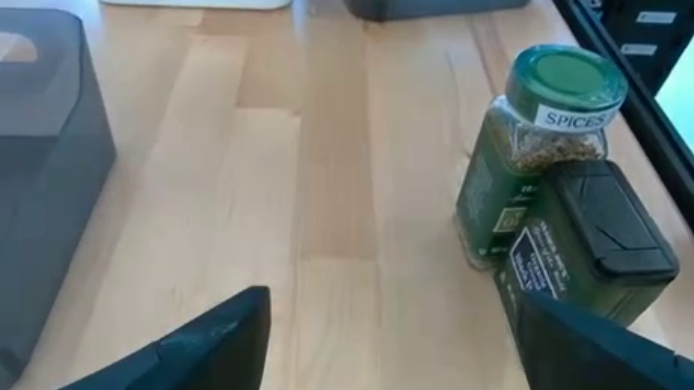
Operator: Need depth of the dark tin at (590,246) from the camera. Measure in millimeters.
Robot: approx. 174mm
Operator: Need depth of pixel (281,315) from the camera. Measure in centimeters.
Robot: approx. 23.9cm
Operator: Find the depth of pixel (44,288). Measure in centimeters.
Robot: approx. 22.5cm
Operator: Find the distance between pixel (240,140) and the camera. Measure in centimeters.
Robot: approx. 33.0cm
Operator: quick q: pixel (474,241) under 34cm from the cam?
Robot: yep
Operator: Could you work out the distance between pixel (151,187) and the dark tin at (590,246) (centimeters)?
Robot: approx. 24.0cm
